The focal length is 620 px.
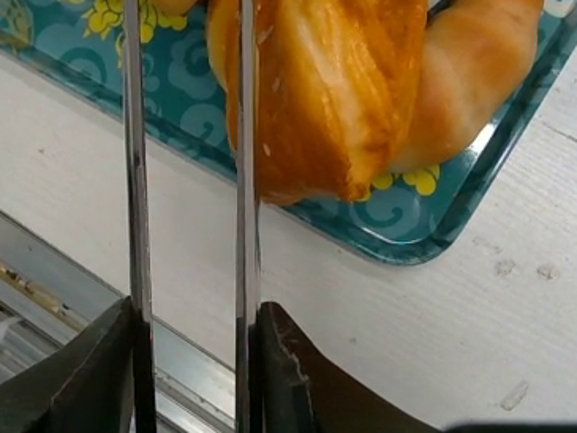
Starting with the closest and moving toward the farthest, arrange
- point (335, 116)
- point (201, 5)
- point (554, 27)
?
point (335, 116) < point (554, 27) < point (201, 5)

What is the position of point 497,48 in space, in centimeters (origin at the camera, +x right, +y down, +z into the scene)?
(7.1, -5.7, 22.3)

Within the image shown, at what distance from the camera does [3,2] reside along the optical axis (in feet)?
0.955

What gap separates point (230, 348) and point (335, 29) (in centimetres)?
16.0

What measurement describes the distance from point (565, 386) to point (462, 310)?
0.161 feet

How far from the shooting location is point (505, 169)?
0.259 meters

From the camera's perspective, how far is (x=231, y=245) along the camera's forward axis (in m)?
0.276

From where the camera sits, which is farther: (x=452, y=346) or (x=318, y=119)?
(x=452, y=346)

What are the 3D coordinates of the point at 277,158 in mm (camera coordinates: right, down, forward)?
(-3, -16, 174)

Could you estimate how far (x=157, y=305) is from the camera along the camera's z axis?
282 millimetres

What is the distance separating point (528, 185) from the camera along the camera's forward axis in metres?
0.257

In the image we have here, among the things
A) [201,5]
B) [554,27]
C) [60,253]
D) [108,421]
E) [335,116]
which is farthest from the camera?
[60,253]

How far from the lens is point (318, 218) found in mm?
263

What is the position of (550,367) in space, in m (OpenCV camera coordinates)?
(0.104, 0.061, 0.255)

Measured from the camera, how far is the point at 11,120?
0.294 meters

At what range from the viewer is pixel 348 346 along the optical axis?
0.268m

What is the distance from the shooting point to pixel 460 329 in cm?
26.1

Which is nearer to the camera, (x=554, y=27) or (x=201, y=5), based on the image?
(x=554, y=27)

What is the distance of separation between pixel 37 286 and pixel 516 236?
0.221 m

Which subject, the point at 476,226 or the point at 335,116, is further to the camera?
the point at 476,226

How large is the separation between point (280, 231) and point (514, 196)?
96mm

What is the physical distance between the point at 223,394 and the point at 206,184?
0.096m

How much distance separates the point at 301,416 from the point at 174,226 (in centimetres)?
20.9
